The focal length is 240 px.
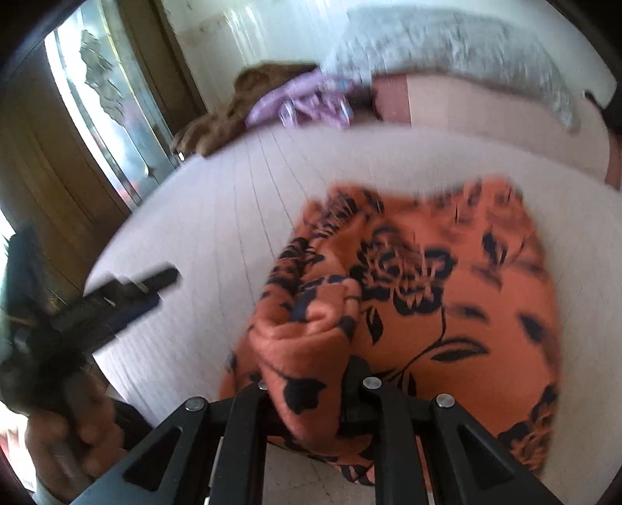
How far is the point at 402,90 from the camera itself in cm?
40.6

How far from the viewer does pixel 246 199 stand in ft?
1.169

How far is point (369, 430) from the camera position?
6.7 cm

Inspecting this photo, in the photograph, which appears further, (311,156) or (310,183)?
(311,156)

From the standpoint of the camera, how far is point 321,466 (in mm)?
129

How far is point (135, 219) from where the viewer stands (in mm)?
457

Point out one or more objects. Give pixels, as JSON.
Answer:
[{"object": "orange cloth", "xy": [447, 295]}]

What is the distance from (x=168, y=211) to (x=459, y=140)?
62.3 cm

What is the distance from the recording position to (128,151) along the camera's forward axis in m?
0.651

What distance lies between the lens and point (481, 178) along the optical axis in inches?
11.16

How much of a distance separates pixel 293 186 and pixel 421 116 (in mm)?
367

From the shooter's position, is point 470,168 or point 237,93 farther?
point 237,93

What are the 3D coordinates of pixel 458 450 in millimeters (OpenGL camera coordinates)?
(39, -48, -42)

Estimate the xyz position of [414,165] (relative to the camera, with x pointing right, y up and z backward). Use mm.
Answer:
(158, 169, -330)

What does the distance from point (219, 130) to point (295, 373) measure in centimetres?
66.9

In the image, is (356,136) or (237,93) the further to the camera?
(237,93)

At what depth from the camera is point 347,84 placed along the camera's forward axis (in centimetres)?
42.4

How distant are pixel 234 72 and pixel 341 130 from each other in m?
0.794
